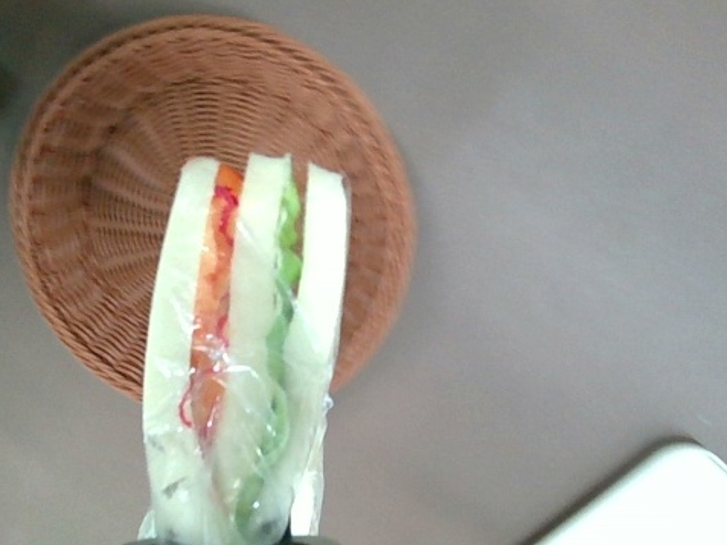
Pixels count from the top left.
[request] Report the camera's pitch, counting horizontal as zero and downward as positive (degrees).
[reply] 75
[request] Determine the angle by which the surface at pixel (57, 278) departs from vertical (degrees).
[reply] 31
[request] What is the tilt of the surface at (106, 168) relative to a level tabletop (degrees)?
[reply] 3
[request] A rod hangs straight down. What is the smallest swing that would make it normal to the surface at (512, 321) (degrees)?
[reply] 0
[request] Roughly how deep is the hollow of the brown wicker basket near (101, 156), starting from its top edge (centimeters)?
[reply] 4.5
